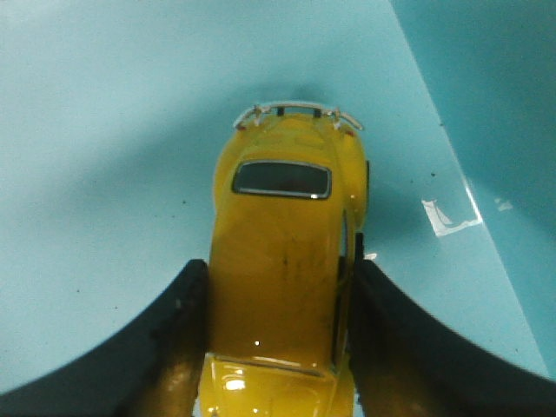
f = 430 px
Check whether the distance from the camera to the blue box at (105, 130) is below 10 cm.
No.
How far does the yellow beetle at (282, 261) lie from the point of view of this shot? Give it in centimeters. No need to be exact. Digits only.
10
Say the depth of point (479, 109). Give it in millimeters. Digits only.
153
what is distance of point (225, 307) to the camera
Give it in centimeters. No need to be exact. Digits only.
10
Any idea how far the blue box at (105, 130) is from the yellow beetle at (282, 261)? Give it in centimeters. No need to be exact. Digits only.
11
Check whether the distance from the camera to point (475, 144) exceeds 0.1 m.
Yes.
